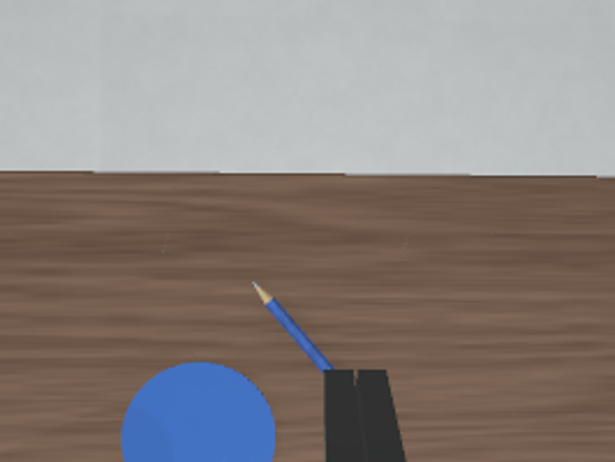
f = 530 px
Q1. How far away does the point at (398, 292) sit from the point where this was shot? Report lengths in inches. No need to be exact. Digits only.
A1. 13

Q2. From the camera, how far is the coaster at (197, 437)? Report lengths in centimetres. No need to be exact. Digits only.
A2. 32

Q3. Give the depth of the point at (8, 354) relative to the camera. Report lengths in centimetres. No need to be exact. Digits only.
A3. 33

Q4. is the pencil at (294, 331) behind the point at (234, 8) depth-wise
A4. nope

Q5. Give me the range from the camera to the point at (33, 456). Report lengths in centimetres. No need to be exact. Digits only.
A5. 32

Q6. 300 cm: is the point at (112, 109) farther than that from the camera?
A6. nope

